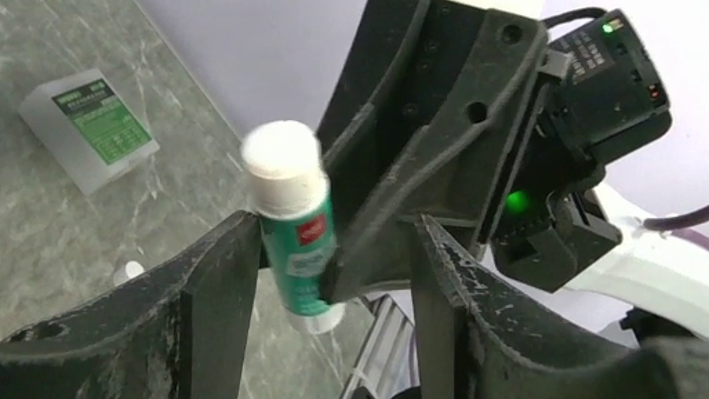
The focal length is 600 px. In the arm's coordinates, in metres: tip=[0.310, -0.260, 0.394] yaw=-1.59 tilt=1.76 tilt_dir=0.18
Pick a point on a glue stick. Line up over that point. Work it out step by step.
Glue stick: at (279, 148)
Spot straight below the gripper: (320, 231)
Gap right in the image ~ -0.025 m
Gap up in the image ~ -0.001 m
Image right, in the arm's axes = (cos(yaw), sin(yaw)) = (cos(-1.59), sin(-1.59)) = (-0.019, -1.000)
Image up, in the arm's axes = (-sin(yaw), cos(yaw)) = (1.000, -0.019)
Move = gap right * image right + gap up * image up = -0.025 * (-0.019, -1.000) + (-0.001) * (1.000, -0.019) = (-0.001, 0.025) m
New position = tip + move = (0.310, -0.260) + (-0.001, 0.025) = (0.309, -0.235) m
Distance to move = sqrt((-0.001)**2 + 0.025**2) = 0.025 m
Lined up to begin with (within 0.02 m)? 0.025 >= 0.02, so no
